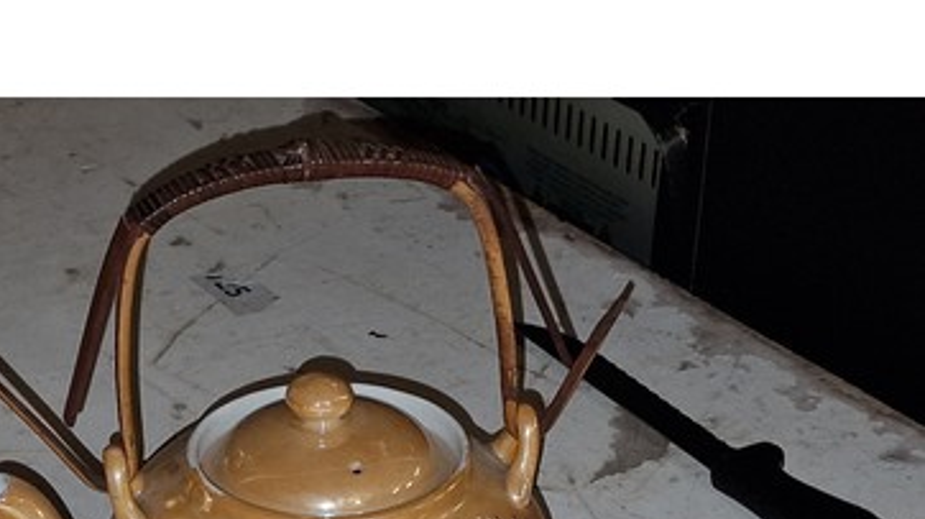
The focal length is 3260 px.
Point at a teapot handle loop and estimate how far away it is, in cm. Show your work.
Location: (259, 172)
Edges: (95, 290), (489, 182)
Apparent span = sqrt((489 - 95)**2 + (290 - 182)**2) = 409 px
Physical span ~ 11.7 cm
Depth = focal length * physical span / apparent span = 3260 * 11.7 / 409 = 93.3 cm
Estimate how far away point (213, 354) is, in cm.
121.7
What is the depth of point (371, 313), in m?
1.25
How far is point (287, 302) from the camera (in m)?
1.25
